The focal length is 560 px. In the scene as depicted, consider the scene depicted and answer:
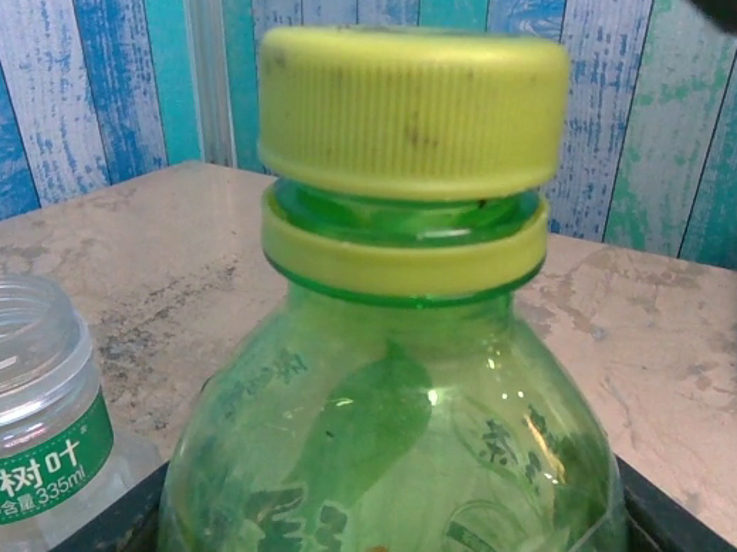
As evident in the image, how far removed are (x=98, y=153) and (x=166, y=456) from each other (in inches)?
19.90

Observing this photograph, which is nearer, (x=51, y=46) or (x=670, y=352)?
(x=670, y=352)

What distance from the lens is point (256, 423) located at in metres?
0.07

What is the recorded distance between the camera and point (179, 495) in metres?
0.07

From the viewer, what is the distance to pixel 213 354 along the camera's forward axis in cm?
38.4

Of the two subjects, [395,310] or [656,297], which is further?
[656,297]

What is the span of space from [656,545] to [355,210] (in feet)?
0.16

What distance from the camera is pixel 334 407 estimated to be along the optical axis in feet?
0.21

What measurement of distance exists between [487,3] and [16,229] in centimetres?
54.1

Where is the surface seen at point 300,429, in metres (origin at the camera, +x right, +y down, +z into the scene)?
(-0.008, 0.017, 0.063)

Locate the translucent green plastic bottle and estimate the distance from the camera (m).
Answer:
[386,498], 0.058 m

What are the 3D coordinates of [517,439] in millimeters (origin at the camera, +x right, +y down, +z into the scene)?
(17, 19, 64)

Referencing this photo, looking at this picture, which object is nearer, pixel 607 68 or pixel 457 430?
pixel 457 430

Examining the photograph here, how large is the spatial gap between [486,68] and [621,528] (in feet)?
0.18

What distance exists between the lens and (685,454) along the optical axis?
305mm

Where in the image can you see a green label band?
[29,474]

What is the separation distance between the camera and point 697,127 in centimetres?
53.6

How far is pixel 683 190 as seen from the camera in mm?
566

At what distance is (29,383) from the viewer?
12.1cm
